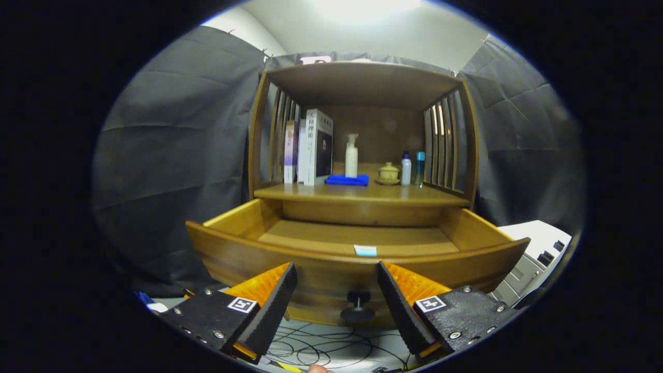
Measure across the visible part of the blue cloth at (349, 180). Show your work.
Actual size ≈ 13.8 cm
Edge pixels: (326, 180), (368, 180)
Apparent size = 368 - 326 = 42 px
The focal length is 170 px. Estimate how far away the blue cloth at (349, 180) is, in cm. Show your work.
Depth = focal length × actual size / apparent size = 170 × 13.8 / 42 = 55.9 cm
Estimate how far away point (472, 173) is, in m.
0.306
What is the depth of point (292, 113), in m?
0.545
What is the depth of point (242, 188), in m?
0.952
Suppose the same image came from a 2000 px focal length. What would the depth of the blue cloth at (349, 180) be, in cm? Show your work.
Depth = focal length × actual size / apparent size = 2000 × 13.8 / 42 = 657.1 cm
